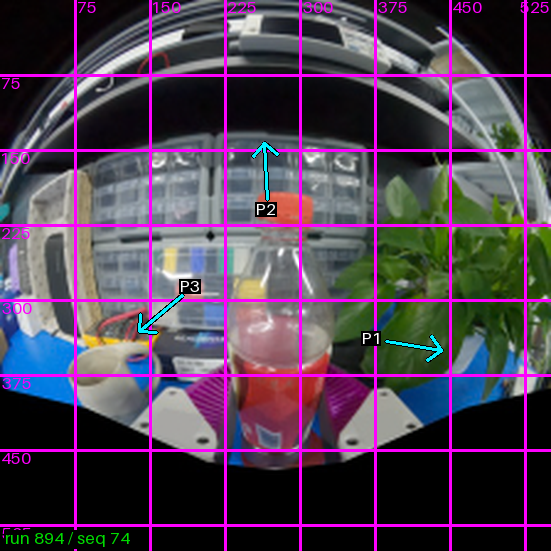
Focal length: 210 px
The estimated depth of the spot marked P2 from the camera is thirty-two centimetres.
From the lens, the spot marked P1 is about thirteen centimetres away.
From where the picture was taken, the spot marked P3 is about thirty-one centimetres away.
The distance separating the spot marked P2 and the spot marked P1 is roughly thirty-eight centimetres.
